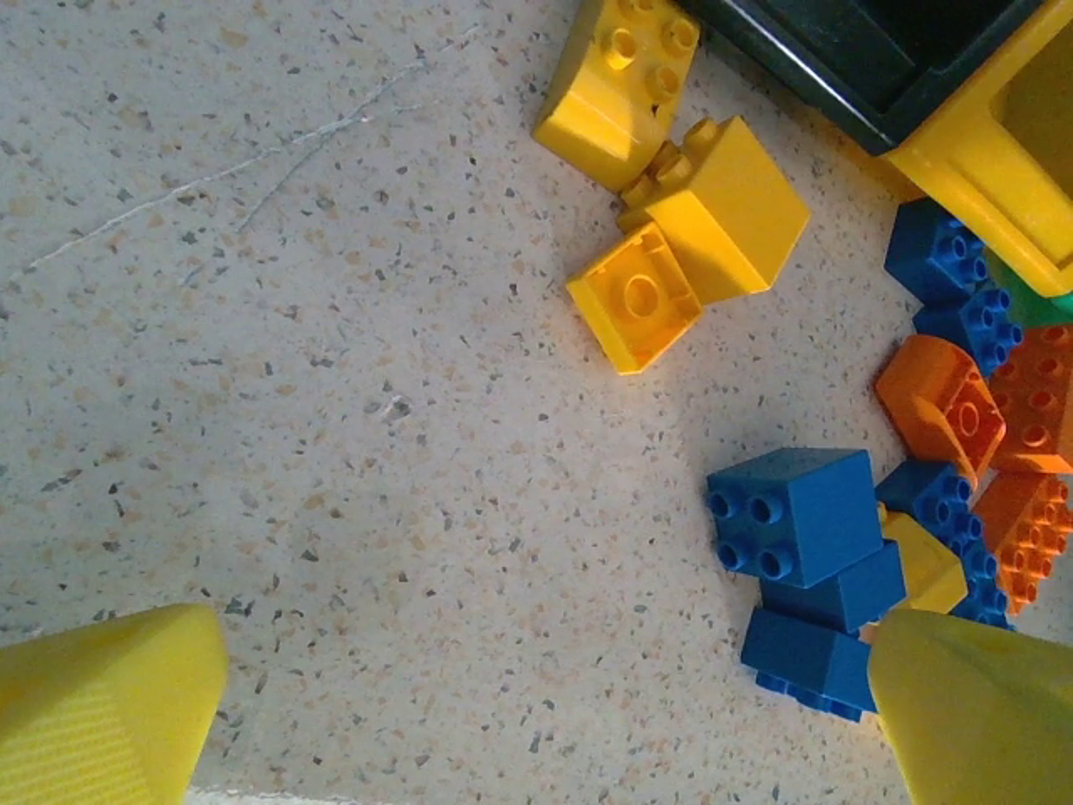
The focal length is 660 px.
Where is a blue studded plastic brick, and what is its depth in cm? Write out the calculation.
Position in the image: (795, 507)
Endpoints: (718, 530), (873, 504)
Size in pixels = √((873 - 718)² + (530 - 504)²) = 157 px
Actual size ≈ 4.7 cm
Distance = focal length × actual size / size in pixels = 660 × 4.7 / 157 = 19.8 cm
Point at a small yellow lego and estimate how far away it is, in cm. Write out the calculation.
Position in the image: (731, 218)
Endpoints: (678, 257), (770, 158)
Size in pixels = √((770 - 678)² + (257 - 158)²) = 135 px
Actual size ≈ 3.7 cm
Distance = focal length × actual size / size in pixels = 660 × 3.7 / 135 = 18.1 cm
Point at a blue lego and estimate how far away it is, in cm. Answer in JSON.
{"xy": [813, 663], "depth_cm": 19.2}
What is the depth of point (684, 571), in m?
0.202
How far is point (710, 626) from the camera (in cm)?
20.7
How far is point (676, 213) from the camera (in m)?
0.177
